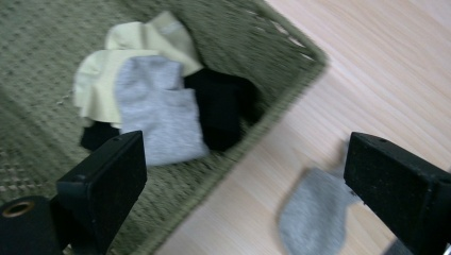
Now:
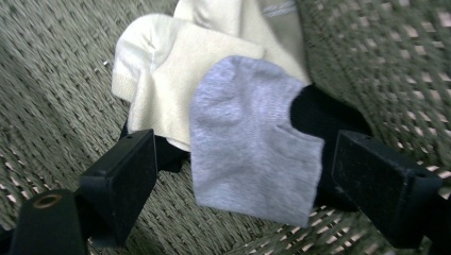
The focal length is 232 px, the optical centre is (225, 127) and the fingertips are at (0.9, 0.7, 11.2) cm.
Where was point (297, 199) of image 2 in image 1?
[190, 133]
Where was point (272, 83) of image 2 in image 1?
[162, 67]
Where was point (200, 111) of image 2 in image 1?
[118, 93]
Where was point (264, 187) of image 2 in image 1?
[172, 135]
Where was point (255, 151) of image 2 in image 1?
[160, 111]
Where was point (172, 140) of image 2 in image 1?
[114, 124]
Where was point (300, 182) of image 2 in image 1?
[188, 120]
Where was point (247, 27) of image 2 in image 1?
[149, 42]
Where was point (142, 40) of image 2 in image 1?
[89, 69]
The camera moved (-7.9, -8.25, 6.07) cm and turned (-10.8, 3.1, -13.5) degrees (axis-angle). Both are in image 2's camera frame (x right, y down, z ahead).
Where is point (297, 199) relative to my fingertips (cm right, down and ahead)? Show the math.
In image 1: (190, 133)
Lens distortion: small
Without the rotation = (190, 133) rotated by (10.8, -3.1, 13.5) degrees = (181, 79)
Parallax in y = 79 - 199 = -120 px
Pixels from centre = 79 - 127 = -48 px
Depth = (focal length * move down - pixels from centre * move ahead) / parallax = (232 * (-8.25) - (-48) * 6.07) / (-120) = (-1914 - (-291.36)) / (-120) = -1622.64 / (-120) = 13.5 cm
Right of the camera = (x - centre x) * depth / focal length = (297 - 225) * 13.5 / 232 = 4.2 cm
Down from the camera = (y - centre y) * depth / focal length = (199 - 127) * 13.5 / 232 = 4.2 cm
Offset = (right, down, depth) - fingertips = (4.2, 4.2, 13.5) - (0.9, 0.7, 11.2) = (3.3, 3.5, 2.3) cm
Between the fingers? no
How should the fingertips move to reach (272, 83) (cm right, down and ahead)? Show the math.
In image 1: (162, 67)
Lens distortion: small
Without the rotation = (162, 67) rotated by (10.8, -3.1, 13.5) degrees = (166, 0)
Parallax in x = 166 - 272 = -106 px
Pixels from centre = 166 - 225 = -59 px
Depth = (focal length * move right - pixels from centre * move ahead) / parallax = (232 * (-7.9) - (-59) * 6.07) / (-106) = (-1832.8 - (-358.13)) / (-106) = -1474.67 / (-106) = 13.9 cm
Right of the camera = (x - centre x) * depth / focal length = (272 - 225) * 13.9 / 232 = 2.8 cm
Down from the camera = (y - centre y) * depth / focal length = (83 - 127) * 13.9 / 232 = -2.6 cm
Offset = (right, down, depth) - fingertips = (2.8, -2.6, 13.9) - (0.9, 0.7, 11.2) = (1.9, -3.3, 2.7) cm
Between the fingers? no
